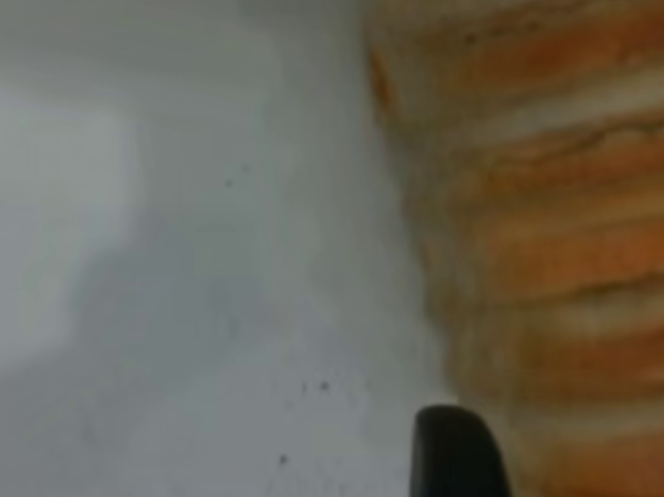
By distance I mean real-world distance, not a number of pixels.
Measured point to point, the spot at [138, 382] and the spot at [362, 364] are 41 mm apart.
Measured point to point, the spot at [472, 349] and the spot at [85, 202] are 71 mm apart.
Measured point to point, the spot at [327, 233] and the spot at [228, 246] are 18 mm apart.
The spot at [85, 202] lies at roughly 194 mm from the camera.
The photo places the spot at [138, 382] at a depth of 199 mm.
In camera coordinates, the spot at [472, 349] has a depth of 185 mm.
